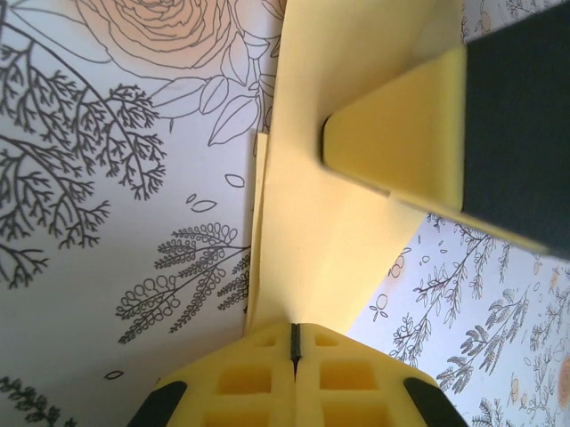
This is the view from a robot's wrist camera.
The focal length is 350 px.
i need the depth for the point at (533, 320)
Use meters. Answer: 0.221 m.
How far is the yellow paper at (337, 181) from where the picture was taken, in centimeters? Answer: 10.4 cm.
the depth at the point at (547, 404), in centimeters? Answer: 24.1 cm.
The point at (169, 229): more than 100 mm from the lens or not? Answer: No.
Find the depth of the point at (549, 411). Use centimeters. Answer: 24.4 cm.
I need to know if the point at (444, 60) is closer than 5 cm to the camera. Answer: No.
